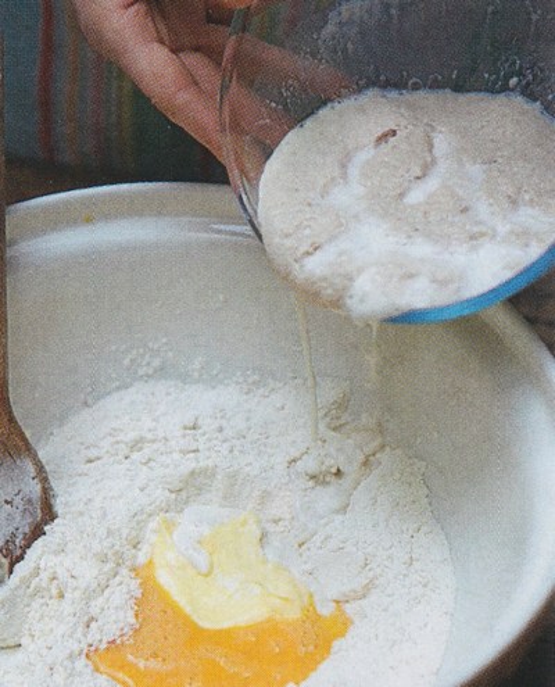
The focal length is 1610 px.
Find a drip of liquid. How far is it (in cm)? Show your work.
Pixel: (308, 364)
Edge pixels: (297, 294), (317, 440)
Size in the image = √((317 − 297)² + (440 − 294)²) = 147 px
Physical size ≈ 6.4 cm
Distance from the camera = focal length × physical size ÷ size in the image = 1610 × 6.4 ÷ 147 = 70.1 cm
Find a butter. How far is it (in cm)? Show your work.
Pixel: (226, 576)
Edge pixels: (153, 550), (308, 604)
Size in the image = √((308 − 153)² + (604 − 550)²) = 164 px
Physical size ≈ 7.1 cm
Distance from the camera = focal length × physical size ÷ size in the image = 1610 × 7.1 ÷ 164 = 69.7 cm
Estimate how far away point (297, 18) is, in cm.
66.4
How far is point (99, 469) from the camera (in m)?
0.729
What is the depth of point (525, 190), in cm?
62.9
